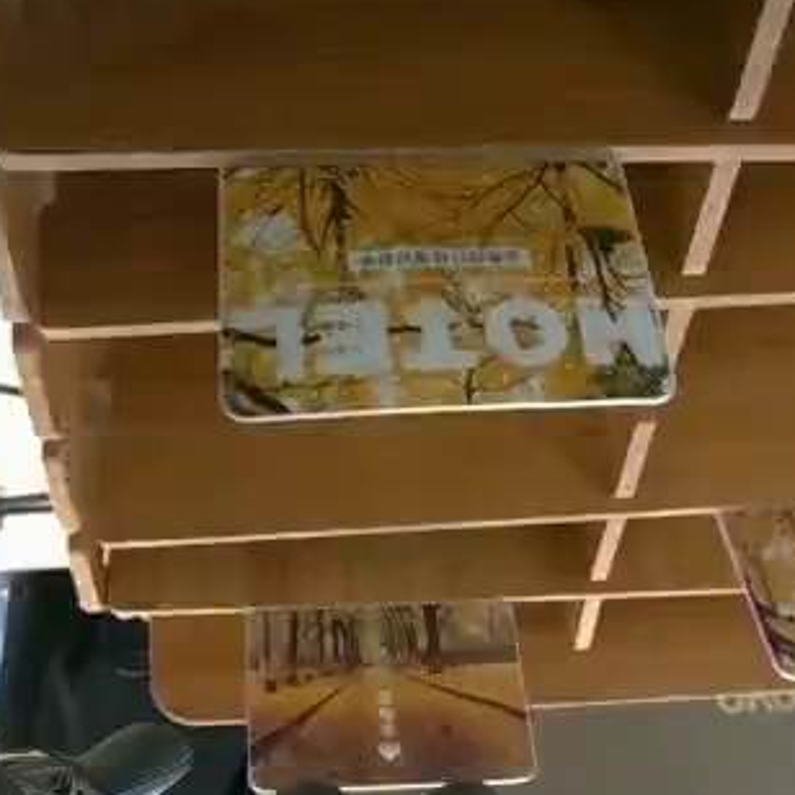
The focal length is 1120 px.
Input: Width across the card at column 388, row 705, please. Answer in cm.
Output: around 3.7 cm
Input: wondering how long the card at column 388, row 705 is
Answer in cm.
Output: around 5.4 cm
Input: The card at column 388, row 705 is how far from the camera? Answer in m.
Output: around 0.219 m
